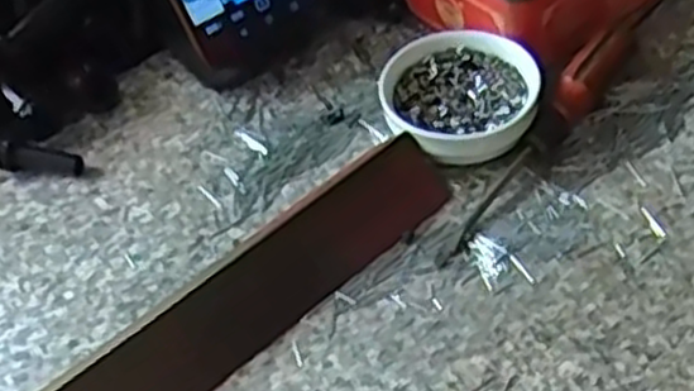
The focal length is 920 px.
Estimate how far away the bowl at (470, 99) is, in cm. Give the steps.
Edge pixels: (378, 91), (541, 91)
Actual size: about 7.6 cm
Size in pixels = 541 - 378 = 163 px
Depth = focal length * actual size / size in pixels = 920 * 7.6 / 163 = 42.9 cm
